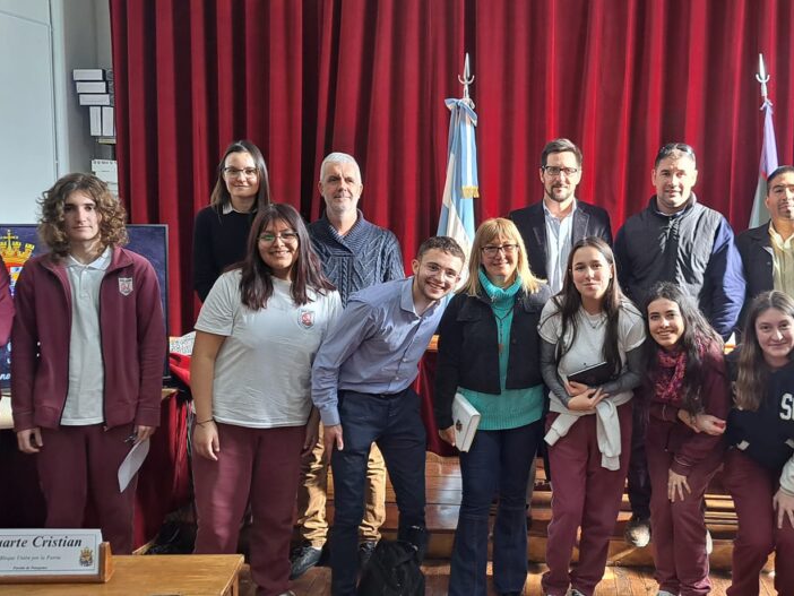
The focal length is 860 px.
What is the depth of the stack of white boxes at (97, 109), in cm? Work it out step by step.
Endpoints: (95, 68), (99, 142)
Real size: about 38.9 cm
Size in the image = sqrt((99 - 95)^2 + (142 - 68)^2) = 74 px
Depth = focal length * real size / size in the image = 860 * 38.9 / 74 = 452.1 cm
